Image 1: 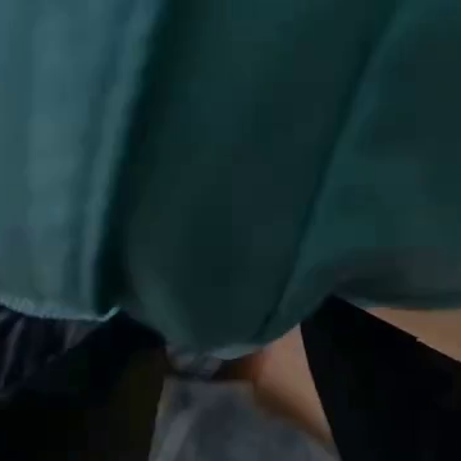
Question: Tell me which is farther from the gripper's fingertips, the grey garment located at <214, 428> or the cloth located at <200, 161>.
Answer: The grey garment

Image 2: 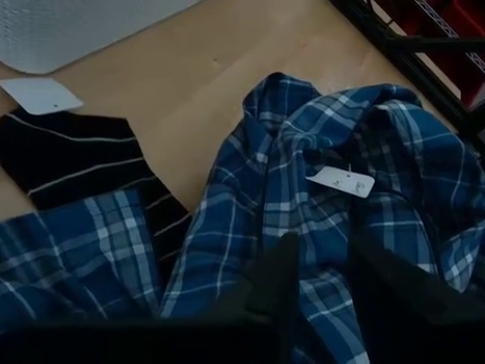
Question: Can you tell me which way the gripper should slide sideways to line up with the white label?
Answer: Right

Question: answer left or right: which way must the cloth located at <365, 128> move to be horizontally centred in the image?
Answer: Left

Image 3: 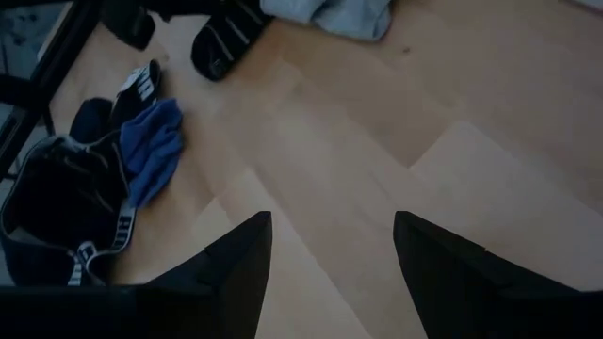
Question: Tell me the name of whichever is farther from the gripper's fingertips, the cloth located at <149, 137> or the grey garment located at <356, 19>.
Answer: The cloth

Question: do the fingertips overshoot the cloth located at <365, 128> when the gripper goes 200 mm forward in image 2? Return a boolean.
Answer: True

